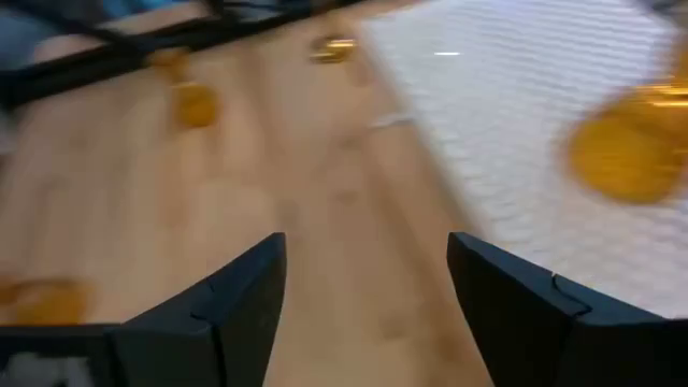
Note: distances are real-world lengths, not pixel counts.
> Q: distance between pixel (205, 204) and pixel (294, 70)? Answer in a sentence.
The Euclidean distance from pixel (205, 204) to pixel (294, 70) measures 24 cm.
> Please report the distance between the lens and pixel (387, 239). Answer in a sentence.
From the viewpoint of this photo, pixel (387, 239) is 35 cm away.
> Pixel (581, 54) or pixel (124, 270), which one's closer? Answer in a sentence.
Comparing how far pixel (124, 270) and pixel (581, 54) are from the camera, the nearer is pixel (581, 54).
> How far is pixel (191, 149) from pixel (387, 239)? Answer in a sentence.
The estimated distance from pixel (387, 239) to pixel (191, 149) is 29 cm.
> From where the camera stands, is pixel (205, 204) or pixel (294, 70) closer? Answer in a sentence.
Looking at pixel (205, 204) and pixel (294, 70), what sits nearer the lens is pixel (205, 204).
